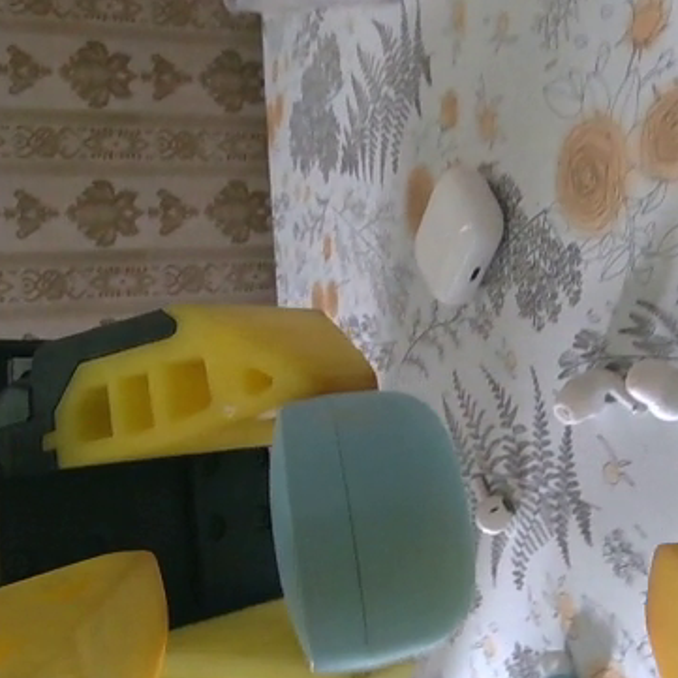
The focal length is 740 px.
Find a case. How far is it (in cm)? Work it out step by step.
Pixel: (365, 521)
Edges: (351, 393), (396, 661)
Size in pixels = sqrt((396 - 351)**2 + (661 - 393)**2) = 272 px
Real size ~ 3.8 cm
Depth = focal length * real size / size in pixels = 740 * 3.8 / 272 = 10.3 cm
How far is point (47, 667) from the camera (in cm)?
6.5
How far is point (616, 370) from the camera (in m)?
0.250
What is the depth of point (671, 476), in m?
0.228
